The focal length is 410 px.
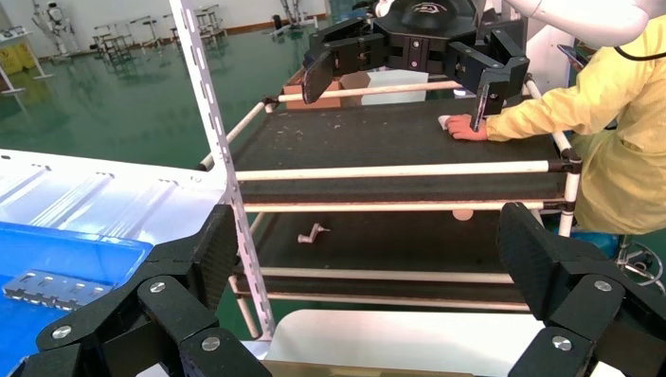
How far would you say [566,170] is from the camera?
1.054 meters

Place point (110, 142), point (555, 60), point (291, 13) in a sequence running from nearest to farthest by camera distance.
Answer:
point (555, 60), point (110, 142), point (291, 13)

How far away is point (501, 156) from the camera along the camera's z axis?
1.214 metres

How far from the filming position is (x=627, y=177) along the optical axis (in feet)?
4.254

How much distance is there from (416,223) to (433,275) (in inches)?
11.95

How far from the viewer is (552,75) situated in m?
1.936

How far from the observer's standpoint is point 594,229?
1543 mm

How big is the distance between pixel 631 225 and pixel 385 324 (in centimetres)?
113.2

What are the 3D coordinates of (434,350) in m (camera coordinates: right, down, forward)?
(0.180, 0.287, 0.722)

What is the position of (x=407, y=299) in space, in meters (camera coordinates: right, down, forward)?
(0.248, 0.370, 1.358)

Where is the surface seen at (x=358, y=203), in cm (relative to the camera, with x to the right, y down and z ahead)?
(7.3, 4.2, 118.0)

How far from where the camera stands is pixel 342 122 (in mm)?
1643

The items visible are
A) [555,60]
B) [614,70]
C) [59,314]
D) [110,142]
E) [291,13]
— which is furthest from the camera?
[291,13]

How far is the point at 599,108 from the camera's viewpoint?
3.632 ft

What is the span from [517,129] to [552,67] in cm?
90.5

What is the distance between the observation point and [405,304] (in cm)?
136.9

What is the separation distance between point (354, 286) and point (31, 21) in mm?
7142

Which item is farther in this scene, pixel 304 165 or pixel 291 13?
pixel 291 13

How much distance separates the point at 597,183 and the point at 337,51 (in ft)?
4.764

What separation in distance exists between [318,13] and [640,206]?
574.5cm

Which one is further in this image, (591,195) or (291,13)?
(291,13)

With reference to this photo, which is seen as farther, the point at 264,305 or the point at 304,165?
the point at 304,165

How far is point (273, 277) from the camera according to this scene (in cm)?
150.1
